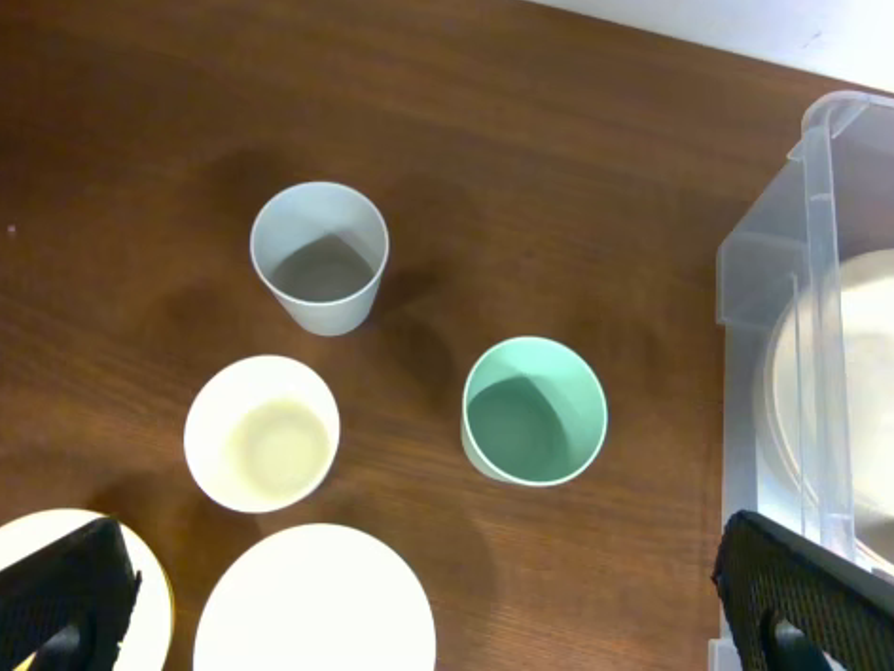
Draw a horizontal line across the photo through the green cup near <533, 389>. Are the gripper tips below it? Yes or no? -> Yes.
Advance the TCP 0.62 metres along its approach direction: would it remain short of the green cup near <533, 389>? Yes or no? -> No.
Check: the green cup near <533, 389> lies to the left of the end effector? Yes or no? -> No.
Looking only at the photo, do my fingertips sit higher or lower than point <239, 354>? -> Lower.
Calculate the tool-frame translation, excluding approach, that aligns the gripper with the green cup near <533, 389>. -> Right by 0.064 metres, down by 0.130 metres.
